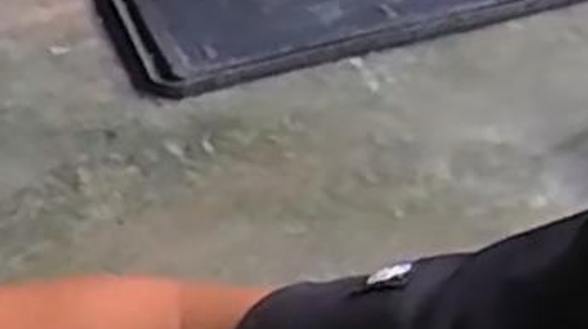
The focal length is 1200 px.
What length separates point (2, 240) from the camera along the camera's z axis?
4.561 feet

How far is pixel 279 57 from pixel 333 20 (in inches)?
5.77

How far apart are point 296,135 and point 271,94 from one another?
3.11 inches

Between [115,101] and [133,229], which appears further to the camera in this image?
[115,101]

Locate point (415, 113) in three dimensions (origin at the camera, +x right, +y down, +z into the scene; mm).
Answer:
(156, -66, 1555)

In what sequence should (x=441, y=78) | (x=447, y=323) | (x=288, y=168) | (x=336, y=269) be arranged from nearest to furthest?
(x=447, y=323) < (x=336, y=269) < (x=288, y=168) < (x=441, y=78)

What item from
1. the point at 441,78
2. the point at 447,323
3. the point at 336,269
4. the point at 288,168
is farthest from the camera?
the point at 441,78

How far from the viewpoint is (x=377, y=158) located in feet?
4.795

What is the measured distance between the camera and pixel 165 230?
4.518 feet

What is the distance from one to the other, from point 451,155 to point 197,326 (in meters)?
1.099

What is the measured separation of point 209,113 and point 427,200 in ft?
1.015

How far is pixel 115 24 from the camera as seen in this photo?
172.3cm

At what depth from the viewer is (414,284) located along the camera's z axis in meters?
0.379

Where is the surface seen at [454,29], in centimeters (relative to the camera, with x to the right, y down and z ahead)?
(22.9, -19.4, 172.7)

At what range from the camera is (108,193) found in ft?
4.788

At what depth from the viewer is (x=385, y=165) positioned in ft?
4.769

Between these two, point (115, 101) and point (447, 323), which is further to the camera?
point (115, 101)

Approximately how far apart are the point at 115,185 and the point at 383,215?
33.5 centimetres

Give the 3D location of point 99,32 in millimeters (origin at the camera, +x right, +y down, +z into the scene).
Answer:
(-278, -189, 1702)

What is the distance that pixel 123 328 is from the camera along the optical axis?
42.0 cm

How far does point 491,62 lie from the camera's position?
167.9 cm

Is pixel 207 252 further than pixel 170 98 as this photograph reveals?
No

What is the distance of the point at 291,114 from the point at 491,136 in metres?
0.253
